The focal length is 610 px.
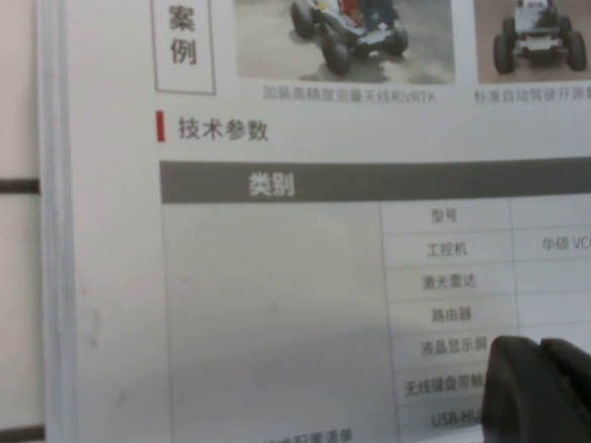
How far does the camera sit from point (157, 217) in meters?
0.122

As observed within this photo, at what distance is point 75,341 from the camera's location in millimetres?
116

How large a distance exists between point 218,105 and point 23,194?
0.137 feet

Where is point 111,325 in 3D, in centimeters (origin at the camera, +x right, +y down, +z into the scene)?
(-3.5, 2.0, 11.8)

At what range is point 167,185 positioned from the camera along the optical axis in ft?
0.406

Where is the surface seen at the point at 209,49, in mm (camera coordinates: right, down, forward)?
(-18, -35, 127)

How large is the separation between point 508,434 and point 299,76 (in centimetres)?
8.2

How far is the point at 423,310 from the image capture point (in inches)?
5.32

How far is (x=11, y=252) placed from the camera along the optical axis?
11.4cm

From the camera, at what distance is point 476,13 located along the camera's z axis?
150 mm

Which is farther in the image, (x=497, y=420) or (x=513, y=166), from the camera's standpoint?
(x=513, y=166)

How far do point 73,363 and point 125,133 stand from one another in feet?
0.149

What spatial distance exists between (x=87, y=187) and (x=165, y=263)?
21 millimetres

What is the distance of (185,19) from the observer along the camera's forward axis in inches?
5.01

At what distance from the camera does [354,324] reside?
5.14 inches

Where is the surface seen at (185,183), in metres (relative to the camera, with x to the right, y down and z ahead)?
(-0.022, -0.008, 0.125)

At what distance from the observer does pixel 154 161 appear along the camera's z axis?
0.406 feet

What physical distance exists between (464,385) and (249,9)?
0.094 m

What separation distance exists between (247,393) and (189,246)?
0.105 feet
